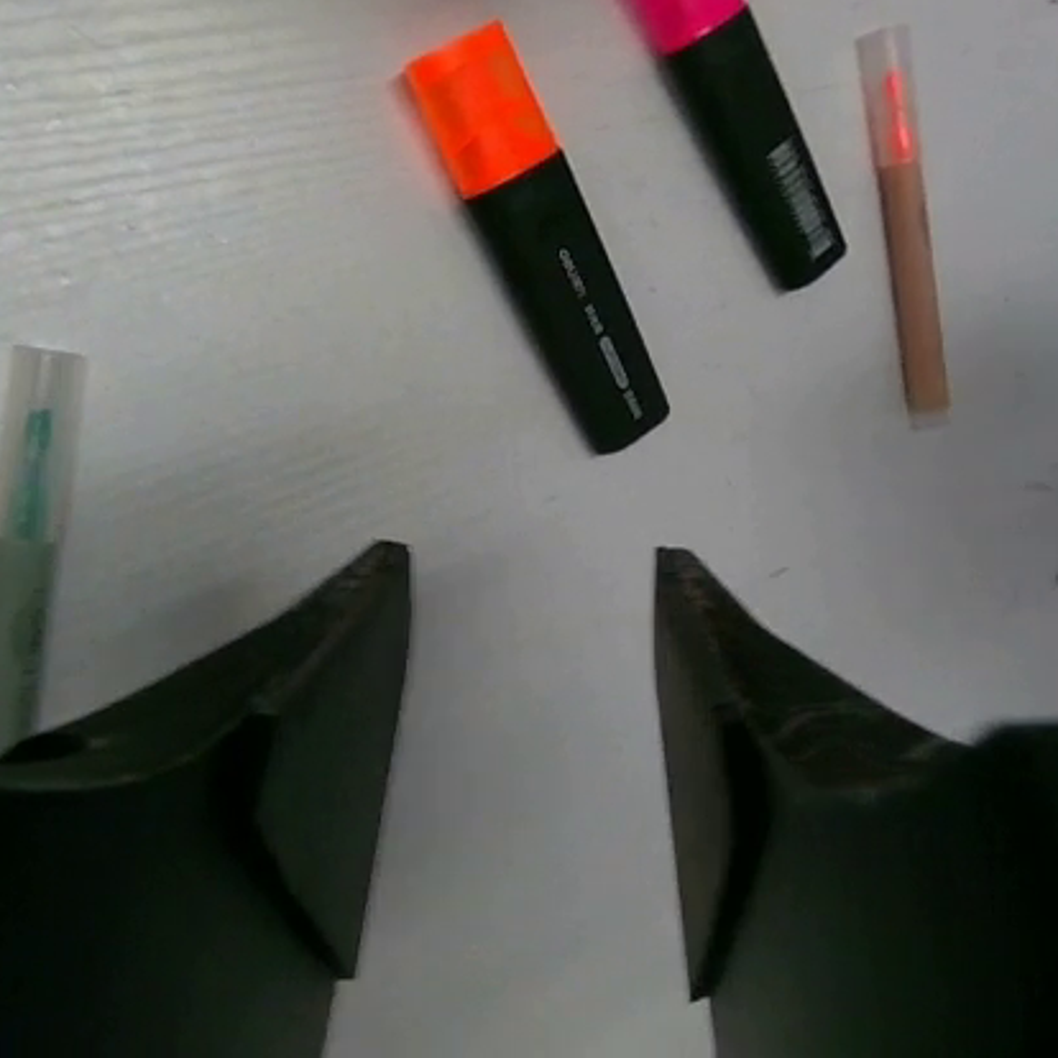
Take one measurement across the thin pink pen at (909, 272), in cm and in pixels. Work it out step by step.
Physical size ≈ 11.5 cm
Endpoints: (880, 32), (928, 418)
Size in the image = sqrt((928 - 880)^2 + (418 - 32)^2) = 389 px
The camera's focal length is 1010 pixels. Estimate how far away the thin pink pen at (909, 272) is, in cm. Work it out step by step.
Depth = focal length * physical size / size in the image = 1010 * 11.5 / 389 = 29.9 cm
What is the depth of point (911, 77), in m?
0.296
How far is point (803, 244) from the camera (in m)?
0.274
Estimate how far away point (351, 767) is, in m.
0.122
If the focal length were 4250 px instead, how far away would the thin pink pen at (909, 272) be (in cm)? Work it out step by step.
Depth = focal length * physical size / size in the image = 4250 * 11.5 / 389 = 125.6 cm
